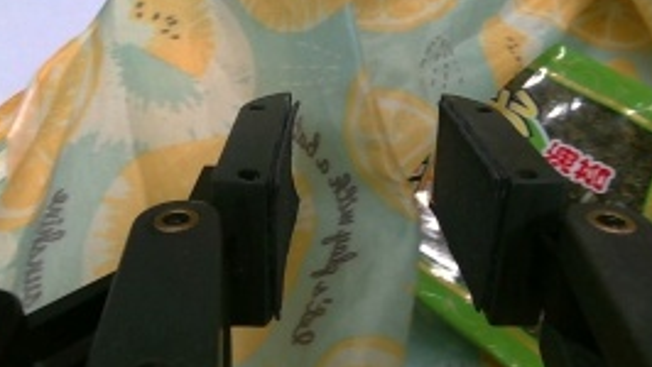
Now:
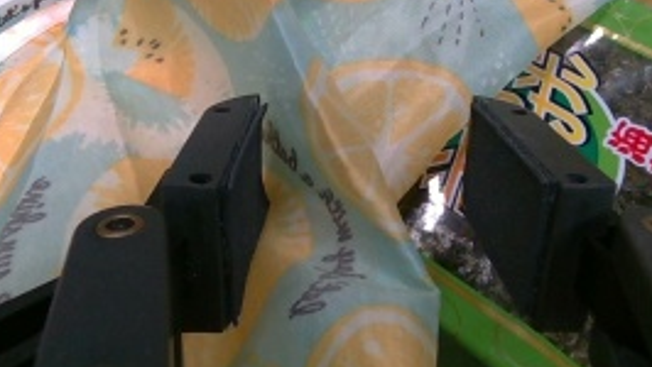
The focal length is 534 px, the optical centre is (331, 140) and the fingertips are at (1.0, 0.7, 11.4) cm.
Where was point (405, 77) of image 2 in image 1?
[403, 110]
